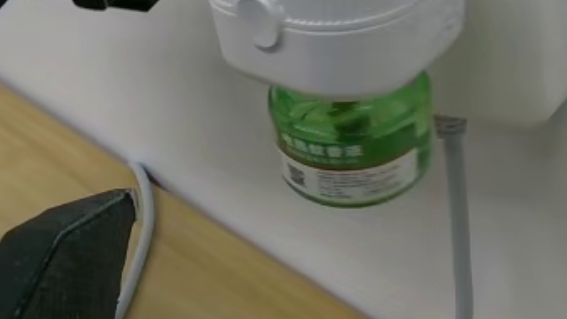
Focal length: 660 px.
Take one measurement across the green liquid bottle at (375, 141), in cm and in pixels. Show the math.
Real size ~ 4.5 cm
Edge pixels: (280, 150), (433, 137)
Size in the image = sqrt((433 - 280)**2 + (150 - 137)**2) = 154 px
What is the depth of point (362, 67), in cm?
15.2
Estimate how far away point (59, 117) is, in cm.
58.1
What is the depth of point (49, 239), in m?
0.077
